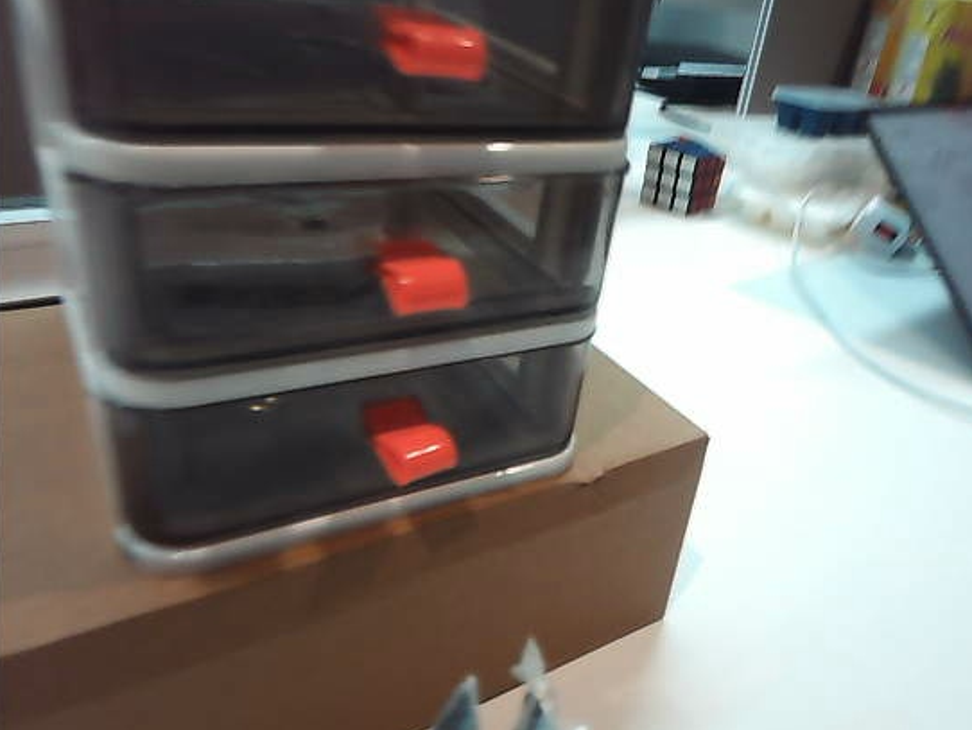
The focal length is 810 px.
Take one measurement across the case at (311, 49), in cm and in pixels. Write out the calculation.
True span ≈ 13.7 cm
Endpoints: (45, 49), (639, 49)
Span in the image = 639 - 45 = 594 px
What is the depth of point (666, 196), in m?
0.84
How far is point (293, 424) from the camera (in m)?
0.21
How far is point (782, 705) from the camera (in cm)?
31.1
